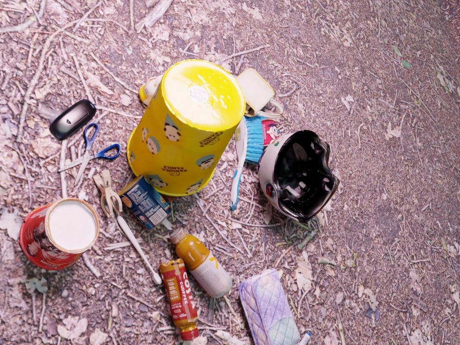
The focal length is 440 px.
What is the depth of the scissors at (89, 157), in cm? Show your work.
Edge pixels: (99, 127), (58, 171)
True size across the line of sight ≈ 13.7 cm
Size in pixels = √((99 - 58)² + (171 - 127)²) = 60 px
Depth = focal length · true size / size in pixels = 440 · 13.7 / 60 = 100.5 cm
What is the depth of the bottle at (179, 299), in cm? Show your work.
Edge pixels: (170, 260), (190, 340)
True size across the line of sight ≈ 18.5 cm
Size in pixels = √((190 - 170)² + (340 - 260)²) = 82 px
Depth = focal length · true size / size in pixels = 440 · 18.5 / 82 = 99.3 cm
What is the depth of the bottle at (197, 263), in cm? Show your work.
Edge pixels: (174, 231), (226, 293)
True size across the line of sight ≈ 19.5 cm
Size in pixels = √((226 - 174)² + (293 - 231)²) = 81 px
Depth = focal length · true size / size in pixels = 440 · 19.5 / 81 = 105.9 cm
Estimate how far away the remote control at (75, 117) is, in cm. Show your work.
Edge pixels: (52, 134), (93, 103)
True size across the line of sight ≈ 11.7 cm
Size in pixels = √((93 - 52)² + (134 - 103)²) = 51 px
Depth = focal length · true size / size in pixels = 440 · 11.7 / 51 = 100.9 cm
